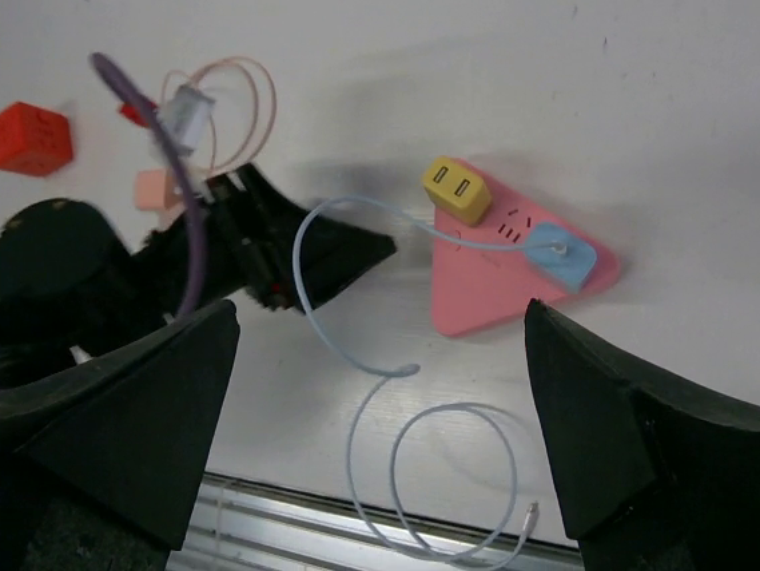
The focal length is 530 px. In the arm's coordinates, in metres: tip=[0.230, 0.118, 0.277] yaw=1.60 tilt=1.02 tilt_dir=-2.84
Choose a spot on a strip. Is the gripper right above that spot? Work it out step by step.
Strip: pixel (493, 292)
Where the gripper would land: (537, 301)
Offset right in the image ~ -0.024 m
Offset up in the image ~ 0.007 m
Image right, in the arm's axes = (cos(yaw), sin(yaw)) = (cos(1.60), sin(1.60)) = (-0.029, 1.000)
Image up, in the arm's axes = (-sin(yaw), cos(yaw)) = (-1.000, -0.029)
Move = offset right * image right + offset up * image up = -0.024 * (-0.029, 1.000) + 0.007 * (-1.000, -0.029) = (-0.006, -0.024) m
Target = tip + move = (0.230, 0.118) + (-0.006, -0.024) = (0.224, 0.094) m
Distance to move = sqrt((-0.006)**2 + (-0.024)**2) = 0.025 m
Lined up (within 0.02 m)? 0.025 >= 0.02, so no
